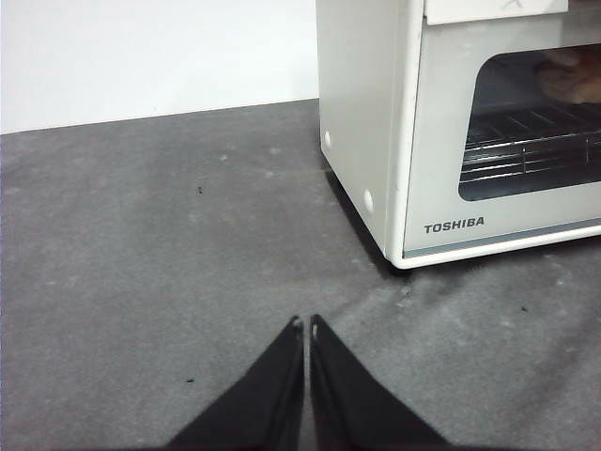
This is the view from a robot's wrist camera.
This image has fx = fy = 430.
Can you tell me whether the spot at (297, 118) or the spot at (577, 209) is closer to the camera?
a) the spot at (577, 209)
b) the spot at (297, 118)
a
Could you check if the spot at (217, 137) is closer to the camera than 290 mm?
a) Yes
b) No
b
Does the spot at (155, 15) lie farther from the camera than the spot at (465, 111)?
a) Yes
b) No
a
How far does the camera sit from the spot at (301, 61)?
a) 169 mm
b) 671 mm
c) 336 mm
b
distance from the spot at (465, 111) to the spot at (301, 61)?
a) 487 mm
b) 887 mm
a
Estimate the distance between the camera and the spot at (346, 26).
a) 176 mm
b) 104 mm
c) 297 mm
c
